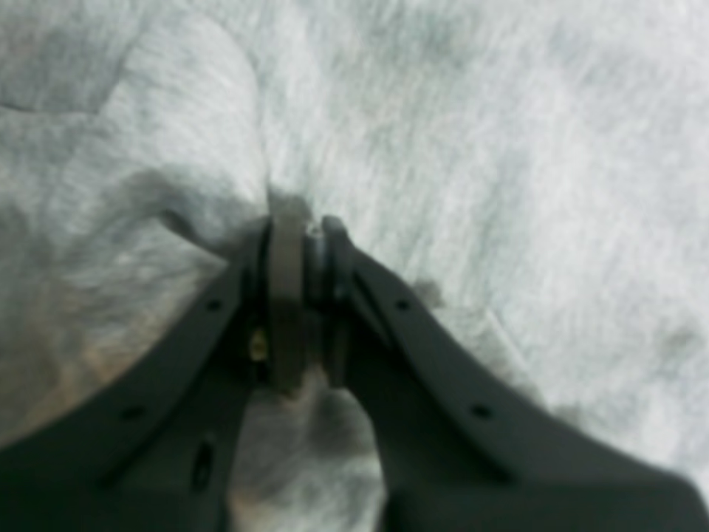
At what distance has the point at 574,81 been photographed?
5.23 inches

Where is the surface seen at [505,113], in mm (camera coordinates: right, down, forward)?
(46, -47, 130)

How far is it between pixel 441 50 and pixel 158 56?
86 millimetres

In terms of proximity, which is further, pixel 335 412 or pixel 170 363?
pixel 335 412

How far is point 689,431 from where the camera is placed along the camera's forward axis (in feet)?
0.435

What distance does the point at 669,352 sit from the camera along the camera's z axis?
0.132 meters

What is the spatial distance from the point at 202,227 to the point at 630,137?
132mm

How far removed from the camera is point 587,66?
0.436 feet

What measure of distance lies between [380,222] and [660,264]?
85 millimetres

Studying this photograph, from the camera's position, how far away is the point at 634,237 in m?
0.132

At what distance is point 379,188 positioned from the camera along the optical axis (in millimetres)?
126

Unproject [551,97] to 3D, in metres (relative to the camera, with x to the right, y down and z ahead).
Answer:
(0.060, -0.052, 0.132)

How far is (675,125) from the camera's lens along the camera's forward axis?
135mm

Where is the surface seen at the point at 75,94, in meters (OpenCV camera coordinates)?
(-0.089, -0.055, 0.119)

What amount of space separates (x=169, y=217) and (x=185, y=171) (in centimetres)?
1.3

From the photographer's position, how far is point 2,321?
11.4 centimetres

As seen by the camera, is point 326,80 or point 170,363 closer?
point 170,363

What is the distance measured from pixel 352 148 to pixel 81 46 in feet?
0.303

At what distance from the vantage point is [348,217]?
4.94 inches

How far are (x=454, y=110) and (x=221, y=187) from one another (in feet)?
0.246

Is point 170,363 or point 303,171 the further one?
point 303,171
